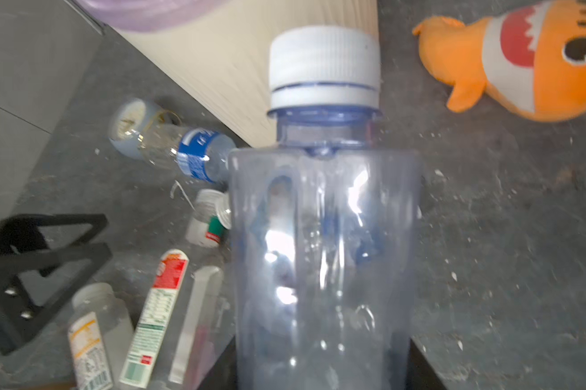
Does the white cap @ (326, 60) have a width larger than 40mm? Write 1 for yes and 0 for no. 0
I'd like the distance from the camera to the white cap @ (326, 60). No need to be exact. Looks like 7cm.
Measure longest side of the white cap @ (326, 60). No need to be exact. That's around 3cm.
